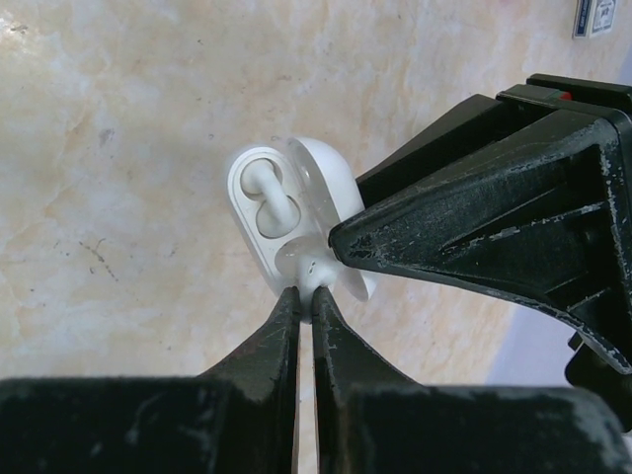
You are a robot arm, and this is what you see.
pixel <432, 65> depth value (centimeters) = 36.5
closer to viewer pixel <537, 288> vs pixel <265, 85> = pixel <537, 288>
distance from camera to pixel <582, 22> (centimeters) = 48.9
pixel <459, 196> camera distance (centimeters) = 12.8
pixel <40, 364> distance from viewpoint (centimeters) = 23.9
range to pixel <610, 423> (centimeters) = 3.3
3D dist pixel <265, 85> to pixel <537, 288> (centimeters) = 20.2
